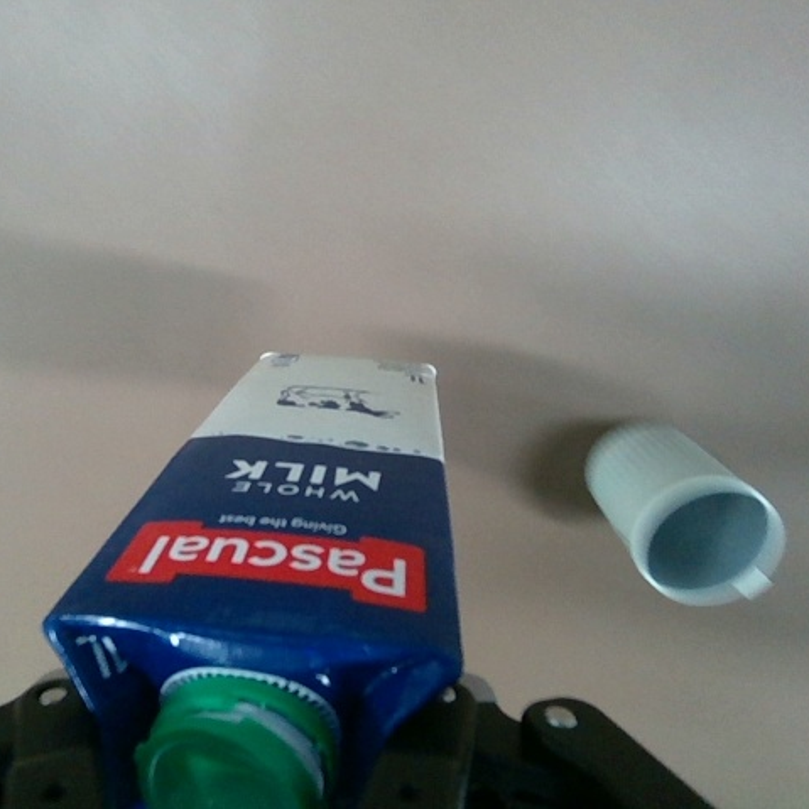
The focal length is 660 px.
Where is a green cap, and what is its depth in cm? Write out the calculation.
Pixel: (242, 740)
Edges: (147, 738), (335, 738)
Size in the image = 335 − 147 = 188 px
Real size ≈ 2.9 cm
Depth = focal length × real size ÷ size in the image = 660 × 2.9 ÷ 188 = 10.2 cm
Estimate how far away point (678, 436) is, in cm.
44.7
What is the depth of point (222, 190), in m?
0.42
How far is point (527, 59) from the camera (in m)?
0.38
